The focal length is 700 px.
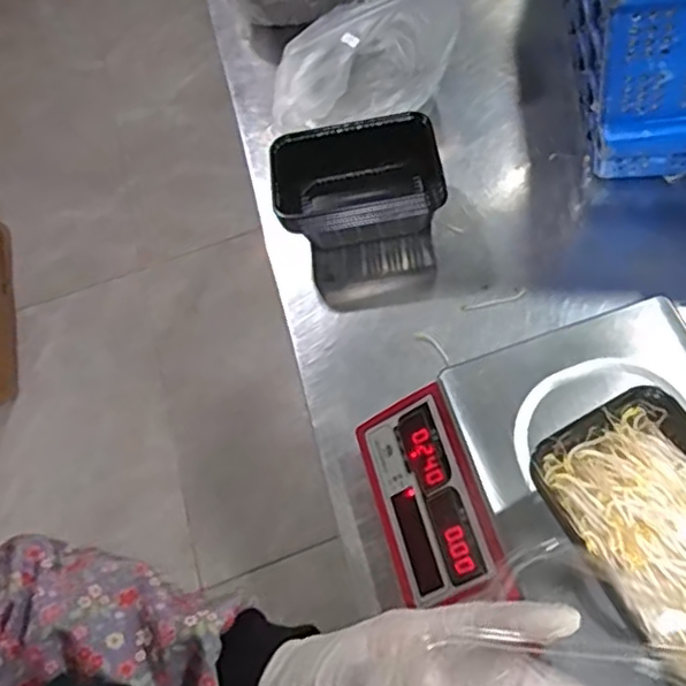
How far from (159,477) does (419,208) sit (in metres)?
1.04

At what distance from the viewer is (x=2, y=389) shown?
1630 mm

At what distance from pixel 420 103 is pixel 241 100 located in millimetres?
265

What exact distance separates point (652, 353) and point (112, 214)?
63.70 inches

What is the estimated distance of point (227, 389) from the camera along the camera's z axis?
1.63 metres

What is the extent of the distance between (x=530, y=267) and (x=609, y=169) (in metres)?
0.15

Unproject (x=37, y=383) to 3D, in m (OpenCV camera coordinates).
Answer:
(-0.704, 0.081, 1.770)

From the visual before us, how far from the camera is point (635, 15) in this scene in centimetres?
57.3

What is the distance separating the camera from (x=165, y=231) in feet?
6.12

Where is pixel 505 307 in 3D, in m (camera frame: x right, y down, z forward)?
(0.180, -0.041, 0.741)

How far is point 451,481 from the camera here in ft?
1.97

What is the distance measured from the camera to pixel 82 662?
38.2 centimetres

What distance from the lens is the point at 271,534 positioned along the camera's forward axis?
1518mm

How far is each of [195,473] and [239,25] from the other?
944mm

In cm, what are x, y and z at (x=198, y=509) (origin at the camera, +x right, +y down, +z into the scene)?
(-28.5, 33.2, 155.0)

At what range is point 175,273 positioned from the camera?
182.5cm

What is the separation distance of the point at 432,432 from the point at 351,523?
0.12 meters

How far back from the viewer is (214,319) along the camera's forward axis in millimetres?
1737
